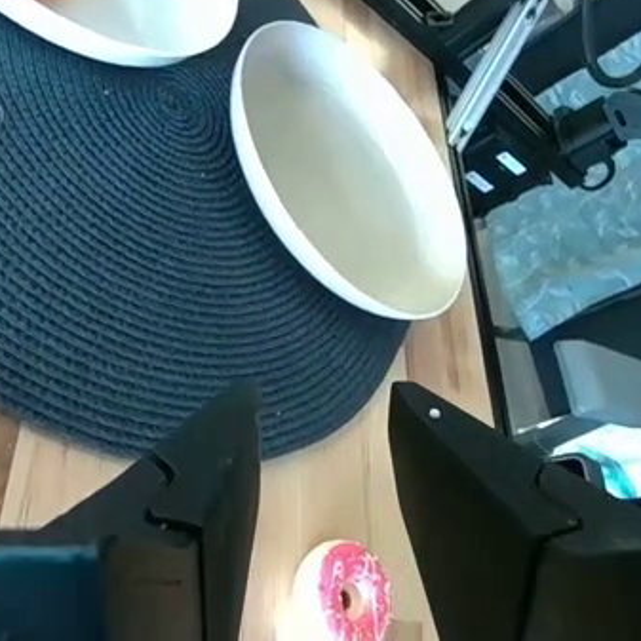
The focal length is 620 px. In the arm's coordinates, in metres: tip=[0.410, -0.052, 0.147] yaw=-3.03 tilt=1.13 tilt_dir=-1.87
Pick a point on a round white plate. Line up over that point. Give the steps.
Round white plate: pixel (343, 164)
Where the gripper would land: (30, 564)
Offset right in the image ≈ 0.137 m
Offset up in the image ≈ 0.267 m
Image right, in the arm's axes = (cos(yaw), sin(yaw)) = (cos(-3.03), sin(-3.03)) = (-0.994, -0.111)
Image up, in the arm's axes = (-sin(yaw), cos(yaw)) = (0.111, -0.994)
Move = offset right · image right + offset up · image up = 0.137 · (-0.994, -0.111) + 0.267 · (0.111, -0.994) = (-0.107, -0.281) m
Target = tip + move = (0.410, -0.052) + (-0.107, -0.281) = (0.303, -0.333) m
Length of the move = √((-0.107)² + (-0.281)²) = 0.301 m
Lined up before the move (within 0.02 m)? 0.301 ≥ 0.02, so no
